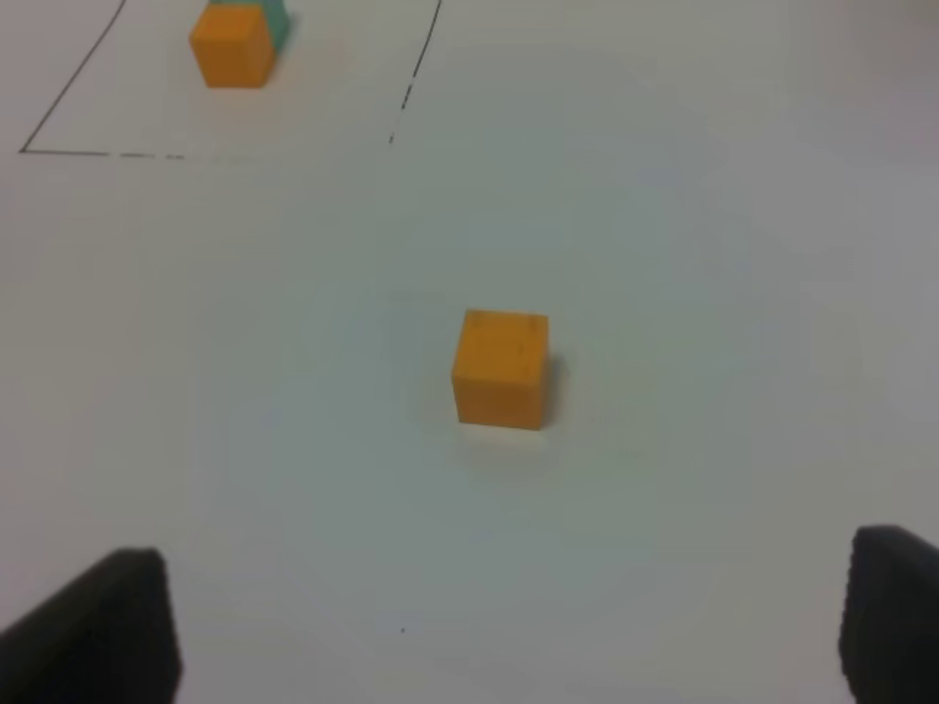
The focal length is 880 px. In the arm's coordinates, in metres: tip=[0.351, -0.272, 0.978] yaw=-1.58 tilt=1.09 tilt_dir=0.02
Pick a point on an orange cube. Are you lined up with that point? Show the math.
Orange cube: at (502, 368)
Spot straight below the gripper: below the image
Offset right in the image ≈ 0.000 m
Offset up in the image ≈ 0.193 m
Image right, in the arm's axes = (cos(yaw), sin(yaw)) = (cos(-1.58), sin(-1.58)) = (-0.009, -1.000)
Image up, in the arm's axes = (-sin(yaw), cos(yaw)) = (1.000, -0.009)
Move = offset right · image right + offset up · image up = 0.000 · (-0.009, -1.000) + 0.193 · (1.000, -0.009) = (0.193, -0.002) m
New position = tip + move = (0.351, -0.272) + (0.193, -0.002) = (0.544, -0.274) m
Length of the move = √(0.193² + (-0.002)²) = 0.193 m
Lined up (within 0.02 m)? 0.193 ≥ 0.02, so no
